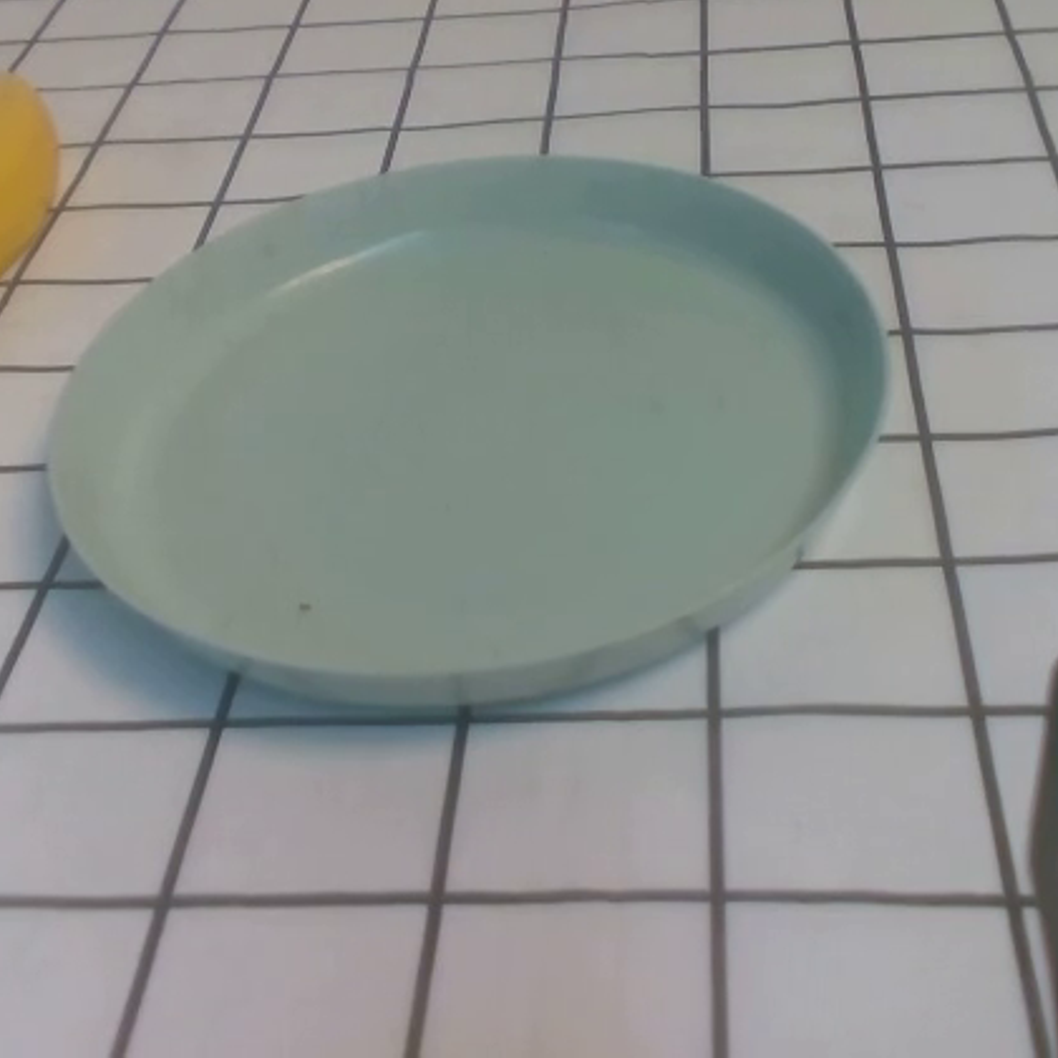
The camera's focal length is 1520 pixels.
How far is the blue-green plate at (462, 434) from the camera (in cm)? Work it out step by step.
Actual size ≈ 18.6 cm
Edge pixels: (52, 470), (883, 395)
Apparent size = √((883 − 52)² + (470 − 395)²) = 834 px
Depth = focal length × actual size ÷ apparent size = 1520 × 18.6 ÷ 834 = 33.9 cm
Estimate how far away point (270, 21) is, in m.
0.548
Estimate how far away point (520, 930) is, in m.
0.266
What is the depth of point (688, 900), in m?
0.267
